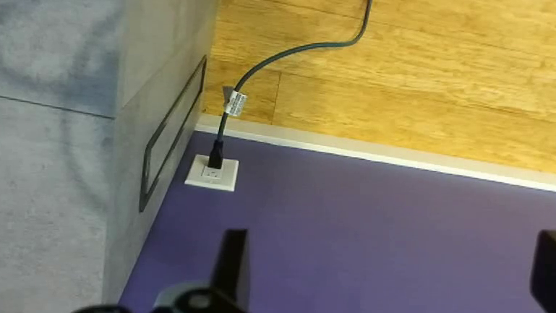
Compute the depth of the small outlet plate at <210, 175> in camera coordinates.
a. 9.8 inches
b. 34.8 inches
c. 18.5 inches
b
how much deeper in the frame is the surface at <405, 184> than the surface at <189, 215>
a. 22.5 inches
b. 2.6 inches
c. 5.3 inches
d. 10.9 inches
d
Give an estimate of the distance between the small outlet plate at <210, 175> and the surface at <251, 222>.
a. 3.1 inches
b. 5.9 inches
b
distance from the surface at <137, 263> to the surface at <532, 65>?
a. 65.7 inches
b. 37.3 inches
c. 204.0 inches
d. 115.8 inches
b
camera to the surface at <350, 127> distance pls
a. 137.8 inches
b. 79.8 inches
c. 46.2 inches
c
